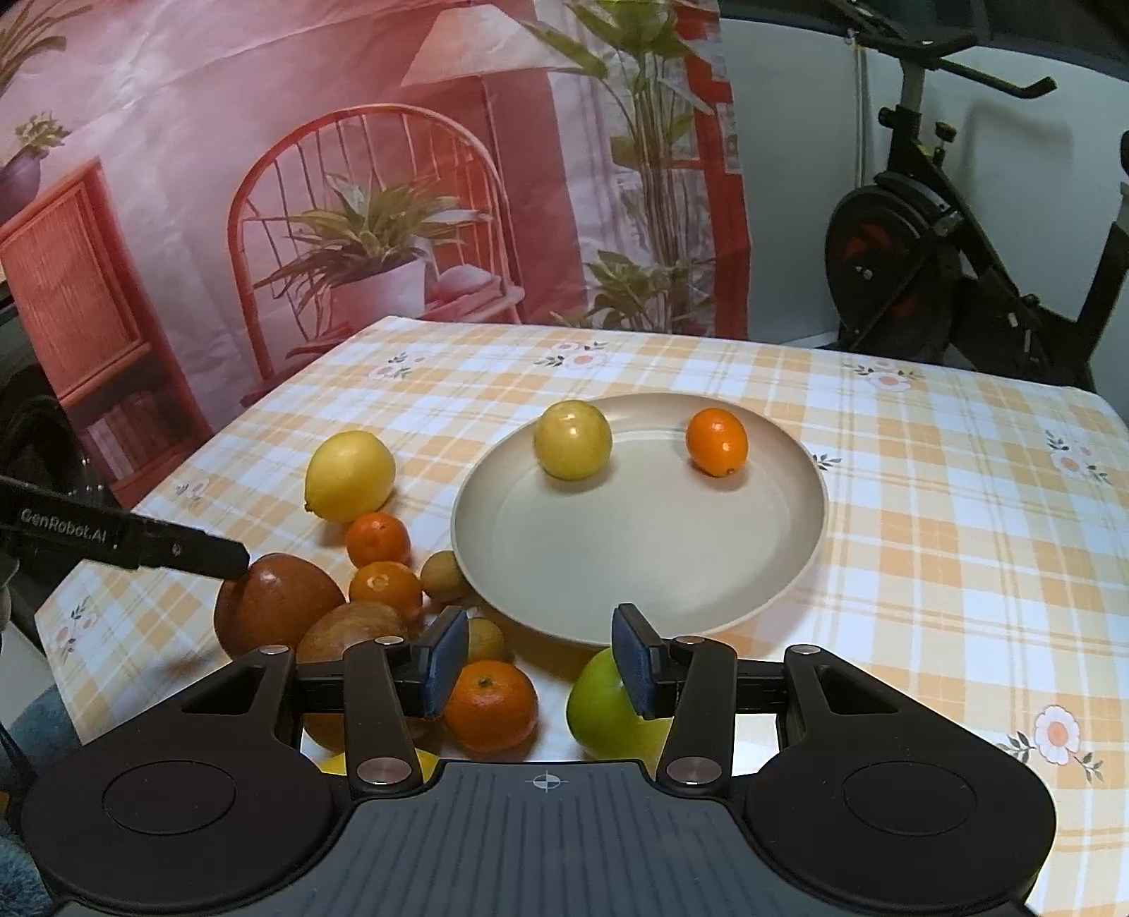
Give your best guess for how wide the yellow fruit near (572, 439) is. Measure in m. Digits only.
0.046
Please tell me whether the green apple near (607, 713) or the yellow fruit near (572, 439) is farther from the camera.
yellow fruit
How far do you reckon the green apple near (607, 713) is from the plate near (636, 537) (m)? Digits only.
0.125
